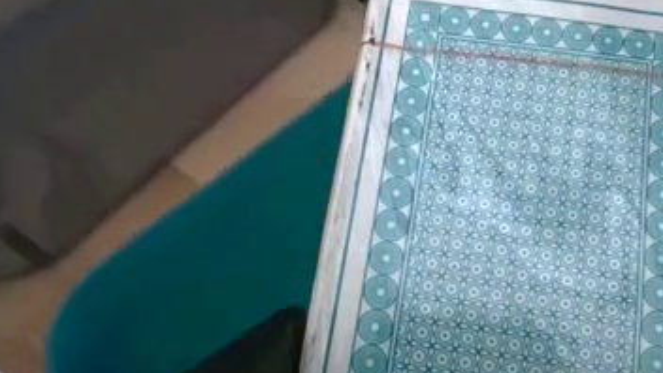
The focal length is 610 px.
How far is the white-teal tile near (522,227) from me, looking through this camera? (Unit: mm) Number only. 91
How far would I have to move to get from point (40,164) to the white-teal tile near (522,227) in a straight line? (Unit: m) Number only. 0.158
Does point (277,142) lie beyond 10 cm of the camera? yes
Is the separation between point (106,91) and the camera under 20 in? yes
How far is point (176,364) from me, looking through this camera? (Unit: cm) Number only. 13.4
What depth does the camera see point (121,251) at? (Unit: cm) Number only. 12.7
